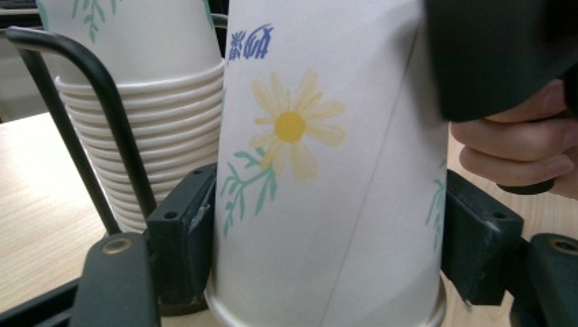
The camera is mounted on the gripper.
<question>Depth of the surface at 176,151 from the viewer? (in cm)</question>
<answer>I'd estimate 12.4 centimeters.</answer>
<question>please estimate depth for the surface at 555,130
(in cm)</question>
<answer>About 11.5 centimeters from the camera.</answer>
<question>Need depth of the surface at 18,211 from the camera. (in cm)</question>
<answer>It's roughly 22.0 centimeters from the lens.</answer>
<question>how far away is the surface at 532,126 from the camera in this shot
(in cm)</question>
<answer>Estimated at 11.7 centimeters.</answer>
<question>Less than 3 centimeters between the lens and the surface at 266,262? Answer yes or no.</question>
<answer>No.</answer>
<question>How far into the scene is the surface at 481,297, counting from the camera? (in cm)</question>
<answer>It's about 6.4 centimeters away.</answer>
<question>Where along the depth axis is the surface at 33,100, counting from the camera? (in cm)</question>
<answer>125.3 centimeters from the camera.</answer>
